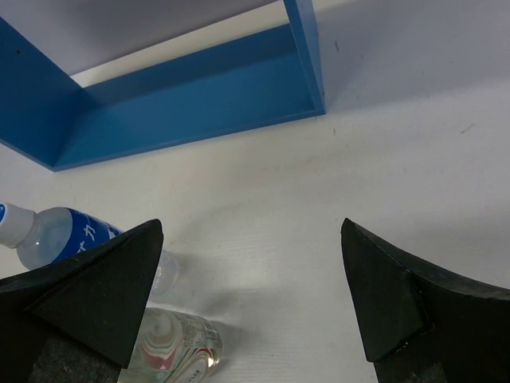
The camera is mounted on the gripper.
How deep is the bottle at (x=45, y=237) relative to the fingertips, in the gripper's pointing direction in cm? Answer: 5.1
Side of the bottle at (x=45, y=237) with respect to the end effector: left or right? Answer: left
